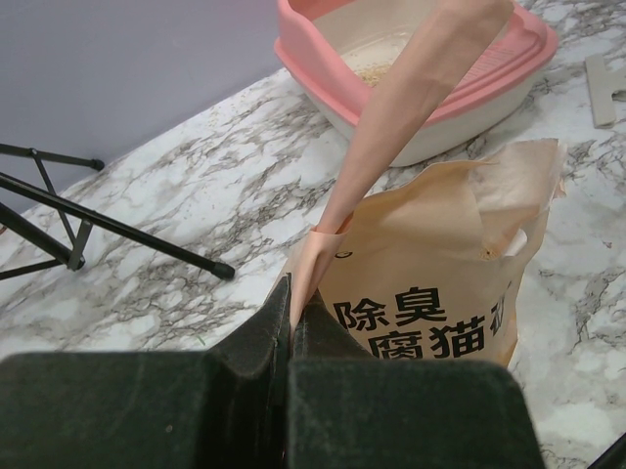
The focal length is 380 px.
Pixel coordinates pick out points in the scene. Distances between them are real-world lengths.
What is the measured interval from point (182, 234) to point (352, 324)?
0.390 metres

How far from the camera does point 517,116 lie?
19.83 inches

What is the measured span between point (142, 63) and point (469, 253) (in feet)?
2.079

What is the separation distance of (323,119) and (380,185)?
0.176 metres

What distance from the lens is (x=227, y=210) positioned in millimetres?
524

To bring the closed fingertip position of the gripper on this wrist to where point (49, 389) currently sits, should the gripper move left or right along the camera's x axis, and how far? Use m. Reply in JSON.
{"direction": "left", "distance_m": 0.016}

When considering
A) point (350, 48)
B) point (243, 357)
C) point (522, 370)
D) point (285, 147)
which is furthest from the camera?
point (350, 48)

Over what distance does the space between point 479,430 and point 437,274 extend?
0.143 metres

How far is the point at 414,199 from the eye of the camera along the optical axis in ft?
0.472

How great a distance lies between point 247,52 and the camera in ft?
2.251

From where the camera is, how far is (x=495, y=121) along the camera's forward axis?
19.05 inches

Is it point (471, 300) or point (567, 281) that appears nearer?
point (471, 300)

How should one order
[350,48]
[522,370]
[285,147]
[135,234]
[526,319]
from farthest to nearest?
[350,48] > [285,147] > [135,234] > [526,319] > [522,370]

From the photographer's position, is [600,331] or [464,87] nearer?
[600,331]

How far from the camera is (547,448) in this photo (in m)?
0.289

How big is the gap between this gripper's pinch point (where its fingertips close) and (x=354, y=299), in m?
0.034

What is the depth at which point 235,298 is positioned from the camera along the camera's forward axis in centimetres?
43.5

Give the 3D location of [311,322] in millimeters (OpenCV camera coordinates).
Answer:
(-1, 21, 98)

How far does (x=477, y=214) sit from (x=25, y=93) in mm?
670

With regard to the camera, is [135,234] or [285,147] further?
[285,147]

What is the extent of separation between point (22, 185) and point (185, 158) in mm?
276

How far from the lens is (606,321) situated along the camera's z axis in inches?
13.06

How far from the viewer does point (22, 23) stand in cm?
50.7

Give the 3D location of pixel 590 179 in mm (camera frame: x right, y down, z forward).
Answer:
(306, -67, 421)

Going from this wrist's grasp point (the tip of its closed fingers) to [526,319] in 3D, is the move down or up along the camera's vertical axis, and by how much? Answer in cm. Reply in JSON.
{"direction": "down", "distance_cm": 5.5}

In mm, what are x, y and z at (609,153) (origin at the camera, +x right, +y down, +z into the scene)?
(338, -98, 435)

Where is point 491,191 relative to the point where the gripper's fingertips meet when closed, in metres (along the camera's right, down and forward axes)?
(0.094, -0.042, 0.042)
